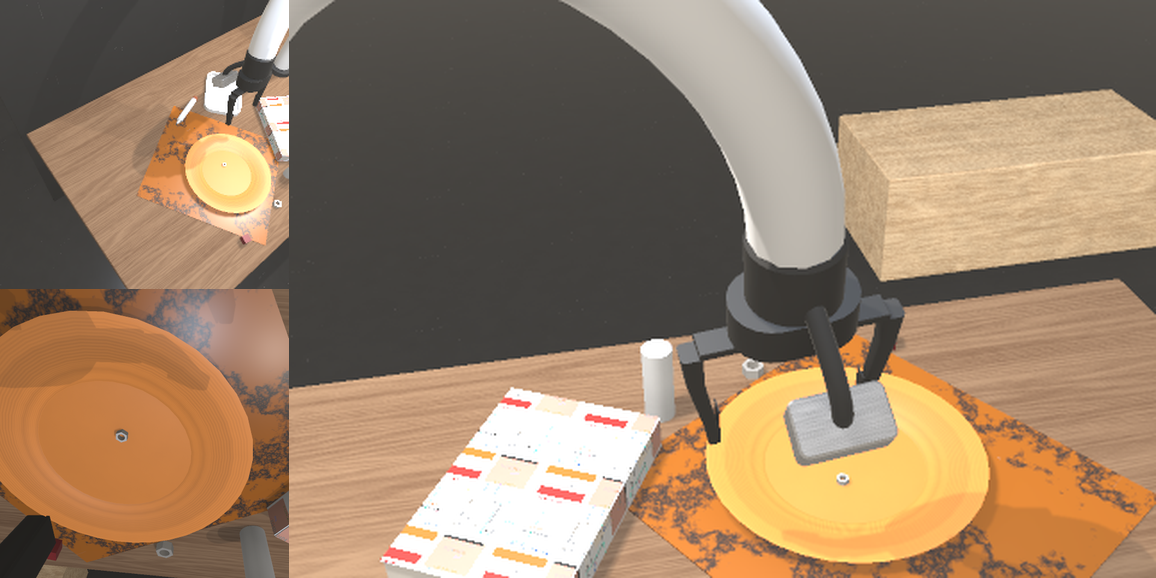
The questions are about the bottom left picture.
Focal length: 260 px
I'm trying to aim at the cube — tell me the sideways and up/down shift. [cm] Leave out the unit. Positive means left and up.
16.3, -19.6
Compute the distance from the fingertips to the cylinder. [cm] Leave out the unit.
21.3
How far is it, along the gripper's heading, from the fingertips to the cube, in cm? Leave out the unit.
17.4
